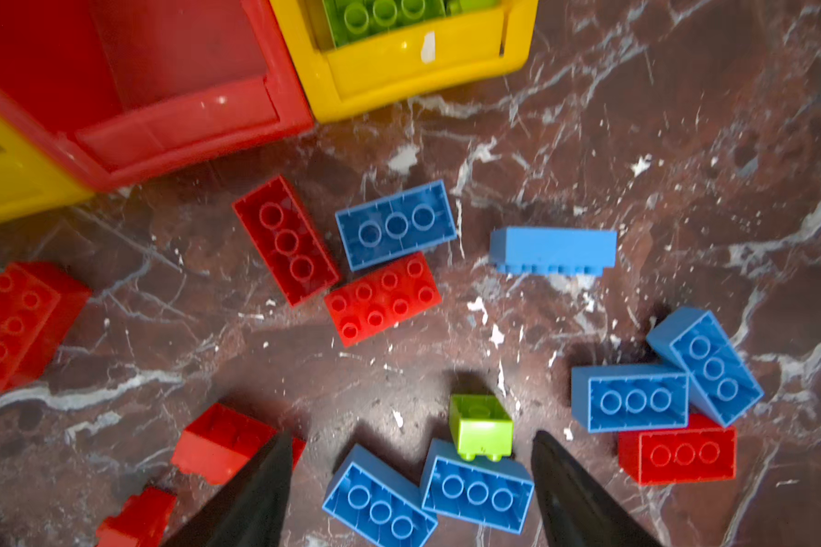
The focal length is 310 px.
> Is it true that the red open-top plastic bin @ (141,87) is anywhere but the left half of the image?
No.
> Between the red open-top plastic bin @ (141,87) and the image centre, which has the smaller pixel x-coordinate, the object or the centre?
The object.
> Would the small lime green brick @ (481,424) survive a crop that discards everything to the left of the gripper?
Yes.
